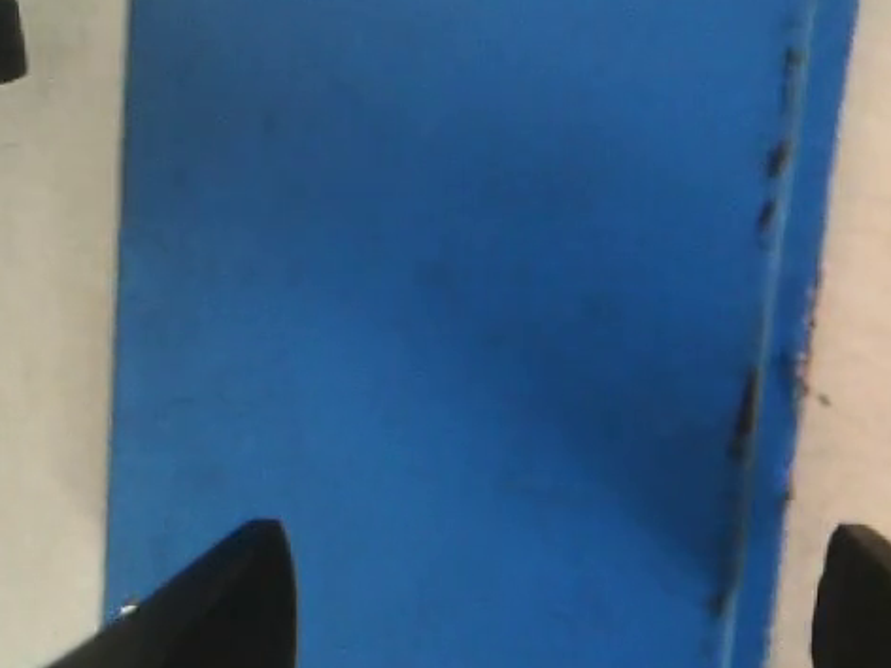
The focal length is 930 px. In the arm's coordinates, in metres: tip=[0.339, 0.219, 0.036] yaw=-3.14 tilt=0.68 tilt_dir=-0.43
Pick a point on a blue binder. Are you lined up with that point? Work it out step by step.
Blue binder: pixel (476, 189)
Where the gripper would land, going straight down: (707, 513)
Offset right in the image ≈ -0.051 m
Offset up in the image ≈ 0.055 m
Image right, in the arm's axes = (cos(yaw), sin(yaw)) = (cos(-3.14), sin(-3.14)) = (-1.000, -0.002)
Image up, in the arm's axes = (-sin(yaw), cos(yaw)) = (0.002, -1.000)
Move = offset right × image right + offset up × image up = -0.051 × (-1.000, -0.002) + 0.055 × (0.002, -1.000) = (0.051, -0.055) m
New position = tip + move = (0.339, 0.219) + (0.051, -0.055) = (0.390, 0.164) m
Length of the move = √(0.051² + (-0.055)²) = 0.075 m
Lined up (within 0.02 m)? 0.075 ≥ 0.02, so no
